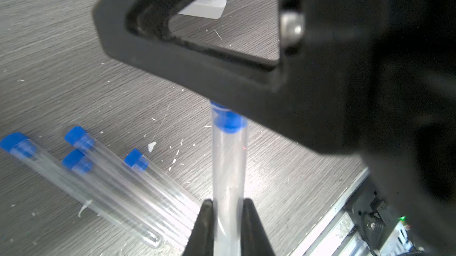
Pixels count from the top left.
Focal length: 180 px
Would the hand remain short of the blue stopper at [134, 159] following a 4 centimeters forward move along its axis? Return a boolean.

true

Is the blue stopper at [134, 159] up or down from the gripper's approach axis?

down

